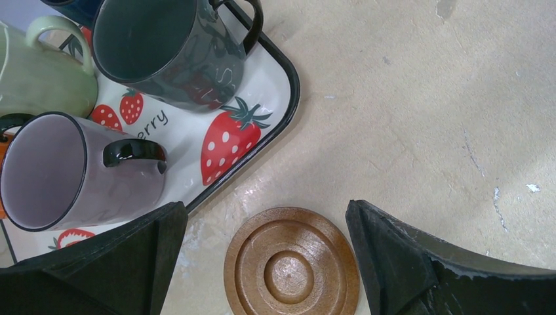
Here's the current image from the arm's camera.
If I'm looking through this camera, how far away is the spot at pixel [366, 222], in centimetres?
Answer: 12.5 centimetres
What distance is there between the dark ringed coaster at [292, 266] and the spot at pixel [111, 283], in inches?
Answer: 6.2 inches
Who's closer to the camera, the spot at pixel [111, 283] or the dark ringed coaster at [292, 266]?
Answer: The spot at pixel [111, 283]
